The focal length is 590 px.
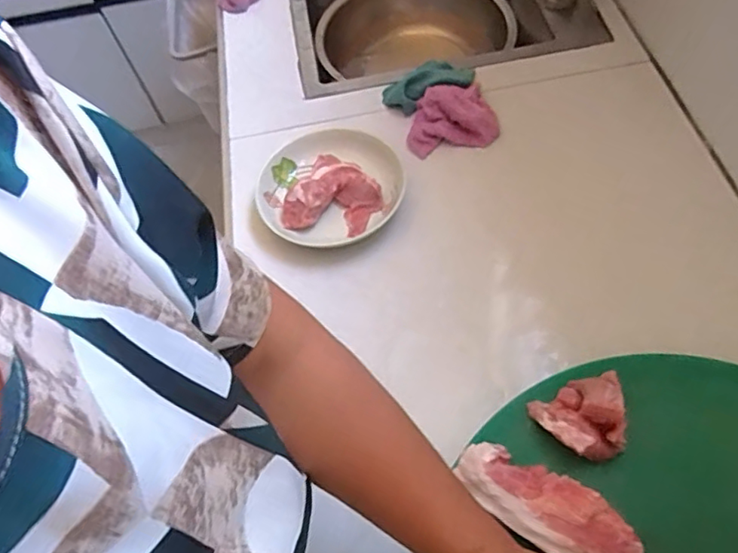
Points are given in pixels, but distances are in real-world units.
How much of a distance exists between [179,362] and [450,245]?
1.595 feet

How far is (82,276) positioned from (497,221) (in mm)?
562

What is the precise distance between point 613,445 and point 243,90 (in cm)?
68.1

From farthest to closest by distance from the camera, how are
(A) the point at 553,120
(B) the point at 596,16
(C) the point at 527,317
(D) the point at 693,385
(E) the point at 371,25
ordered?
(E) the point at 371,25
(B) the point at 596,16
(A) the point at 553,120
(C) the point at 527,317
(D) the point at 693,385

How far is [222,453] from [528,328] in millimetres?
441

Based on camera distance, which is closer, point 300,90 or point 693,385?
point 693,385

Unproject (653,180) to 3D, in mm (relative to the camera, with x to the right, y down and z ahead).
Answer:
(347, -117, 712)

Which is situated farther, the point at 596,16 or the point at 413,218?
the point at 596,16

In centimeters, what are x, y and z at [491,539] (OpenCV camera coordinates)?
(7.8, 16.7, 37.3)

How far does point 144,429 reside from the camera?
217mm

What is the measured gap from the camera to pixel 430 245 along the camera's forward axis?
2.270 feet

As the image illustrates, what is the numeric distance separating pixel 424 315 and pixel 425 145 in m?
0.24

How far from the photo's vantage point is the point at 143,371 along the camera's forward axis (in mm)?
229

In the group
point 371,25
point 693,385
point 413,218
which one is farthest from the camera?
point 371,25

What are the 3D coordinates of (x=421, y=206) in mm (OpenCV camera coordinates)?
(64, -86, 718)

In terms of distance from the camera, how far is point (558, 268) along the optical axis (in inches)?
26.10

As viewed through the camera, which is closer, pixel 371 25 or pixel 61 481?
pixel 61 481

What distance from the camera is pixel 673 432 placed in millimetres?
526

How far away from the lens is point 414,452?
37.0cm

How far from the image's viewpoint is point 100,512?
0.621 feet

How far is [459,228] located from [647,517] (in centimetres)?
35.8

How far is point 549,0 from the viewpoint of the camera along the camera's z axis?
34.51 inches

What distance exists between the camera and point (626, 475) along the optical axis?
51.1 centimetres
